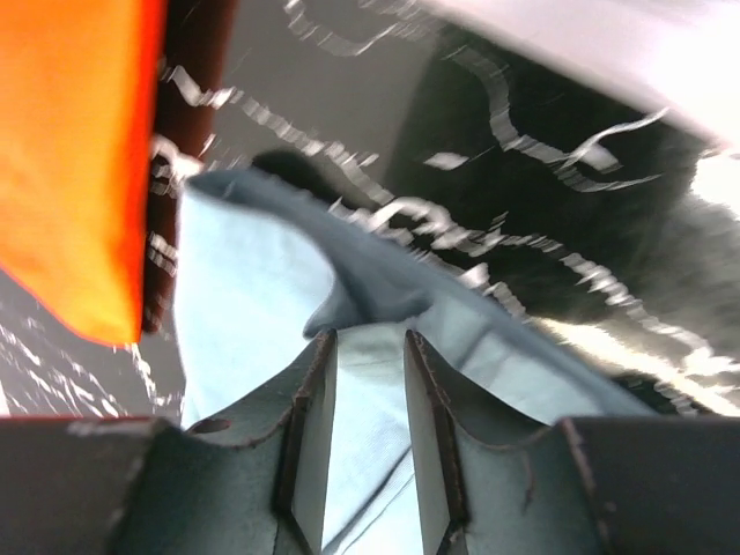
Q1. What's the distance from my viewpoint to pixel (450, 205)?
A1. 0.145 m.

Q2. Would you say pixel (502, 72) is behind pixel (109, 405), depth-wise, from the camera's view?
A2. No.

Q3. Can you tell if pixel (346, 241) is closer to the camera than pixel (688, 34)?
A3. No.

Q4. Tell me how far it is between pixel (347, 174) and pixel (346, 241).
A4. 0.024 m.

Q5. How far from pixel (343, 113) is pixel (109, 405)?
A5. 0.335 m.

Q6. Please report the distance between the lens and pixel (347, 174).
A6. 0.159 m.

